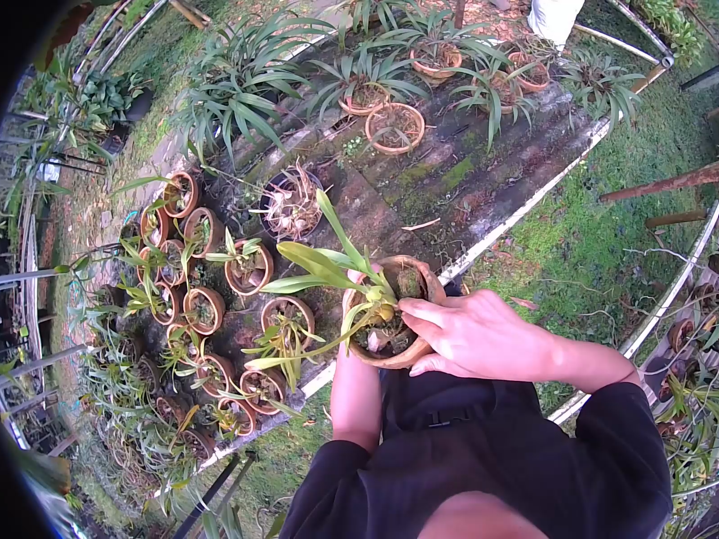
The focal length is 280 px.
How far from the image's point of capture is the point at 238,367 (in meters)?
0.84

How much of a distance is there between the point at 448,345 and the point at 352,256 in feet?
0.48

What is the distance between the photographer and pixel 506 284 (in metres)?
1.27

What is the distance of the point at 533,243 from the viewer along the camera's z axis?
4.027 feet

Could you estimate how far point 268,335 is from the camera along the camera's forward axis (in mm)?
602

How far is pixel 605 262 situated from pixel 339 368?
5.349 feet

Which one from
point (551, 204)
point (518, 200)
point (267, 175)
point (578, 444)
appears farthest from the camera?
point (551, 204)

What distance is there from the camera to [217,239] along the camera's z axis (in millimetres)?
748

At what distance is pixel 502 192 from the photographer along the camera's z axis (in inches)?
26.70

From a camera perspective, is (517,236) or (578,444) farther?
(517,236)

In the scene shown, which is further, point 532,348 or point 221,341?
point 221,341

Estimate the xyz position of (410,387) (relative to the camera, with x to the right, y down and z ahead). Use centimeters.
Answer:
(8.0, 19.5, 42.2)

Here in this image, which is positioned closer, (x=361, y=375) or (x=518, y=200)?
(x=361, y=375)

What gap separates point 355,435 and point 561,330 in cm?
141.1

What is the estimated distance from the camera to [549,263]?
121.6cm

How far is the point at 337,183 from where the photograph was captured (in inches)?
29.48

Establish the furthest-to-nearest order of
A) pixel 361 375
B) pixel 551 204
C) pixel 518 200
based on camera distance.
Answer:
1. pixel 551 204
2. pixel 518 200
3. pixel 361 375

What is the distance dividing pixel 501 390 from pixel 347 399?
23.2 centimetres

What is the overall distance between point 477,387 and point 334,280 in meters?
0.25

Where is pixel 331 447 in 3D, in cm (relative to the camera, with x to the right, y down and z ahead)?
(-4.8, 24.9, 33.0)

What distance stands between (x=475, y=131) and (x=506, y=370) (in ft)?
2.31

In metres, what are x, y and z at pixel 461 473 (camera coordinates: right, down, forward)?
(0.089, 0.195, 0.197)

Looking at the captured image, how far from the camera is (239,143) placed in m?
0.78
